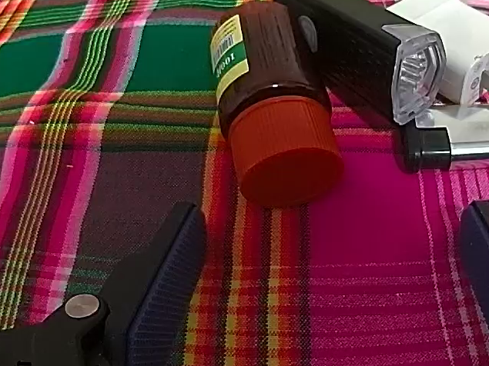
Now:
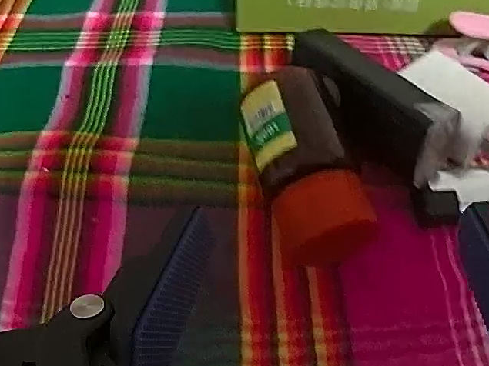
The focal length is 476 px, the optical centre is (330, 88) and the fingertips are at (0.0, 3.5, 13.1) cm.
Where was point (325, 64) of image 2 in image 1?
[300, 2]
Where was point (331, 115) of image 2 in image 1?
[297, 47]
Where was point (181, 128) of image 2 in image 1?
[166, 80]
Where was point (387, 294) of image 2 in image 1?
[360, 243]
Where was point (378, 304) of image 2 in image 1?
[348, 251]
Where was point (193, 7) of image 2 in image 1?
out of view
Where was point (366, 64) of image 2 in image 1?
out of view
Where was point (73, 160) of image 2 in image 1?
[57, 112]
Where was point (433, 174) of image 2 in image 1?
[420, 111]
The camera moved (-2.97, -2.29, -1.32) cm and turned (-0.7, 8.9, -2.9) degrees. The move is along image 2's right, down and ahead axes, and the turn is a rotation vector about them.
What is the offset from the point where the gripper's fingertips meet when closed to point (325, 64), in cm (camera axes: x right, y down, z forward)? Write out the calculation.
In image 1: (300, 2)
Lens distortion: small
Corrected for the turn = (300, 2) rotated by (0.7, -8.9, 2.9) degrees = (229, -9)
Shift in x = 229 - 325 = -96 px
Pixels from centre = 229 - 330 = -101 px
Depth = (focal length * move right - pixels from centre * move ahead) / shift = (476 * (-2.97) - (-101) * (-1.32)) / (-96) = (-1413.72 - 133.32) / (-96) = -1547.04 / (-96) = 16.1 cm
Right of the camera = (x - centre x) * depth / focal length = (325 - 330) * 16.1 / 476 = -0.2 cm
Down from the camera = (y - centre y) * depth / focal length = (64 - 88) * 16.1 / 476 = -0.8 cm
Offset = (right, down, depth) - fingertips = (-0.2, -0.8, 16.1) - (0.0, 3.5, 13.1) = (-0.2, -4.3, 3.0) cm
If I closed now, would that point be between the fingertips? no
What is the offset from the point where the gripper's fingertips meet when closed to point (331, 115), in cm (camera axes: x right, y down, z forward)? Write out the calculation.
In image 1: (297, 47)
Lens distortion: small
Corrected for the turn = (297, 47) rotated by (0.7, -8.9, 2.9) degrees = (224, 37)
Shift in x = 224 - 331 = -107 px
Pixels from centre = 224 - 330 = -106 px
Depth = (focal length * move right - pixels from centre * move ahead) / shift = (476 * (-2.97) - (-106) * (-1.32)) / (-107) = (-1413.72 - 139.92) / (-107) = -1553.64 / (-107) = 14.5 cm
Right of the camera = (x - centre x) * depth / focal length = (331 - 330) * 14.5 / 476 = 0.0 cm
Down from the camera = (y - centre y) * depth / focal length = (115 - 88) * 14.5 / 476 = 0.8 cm
Offset = (right, down, depth) - fingertips = (0.0, 0.8, 14.5) - (0.0, 3.5, 13.1) = (0.0, -2.7, 1.4) cm
If I closed now, would that point be between the fingertips? no
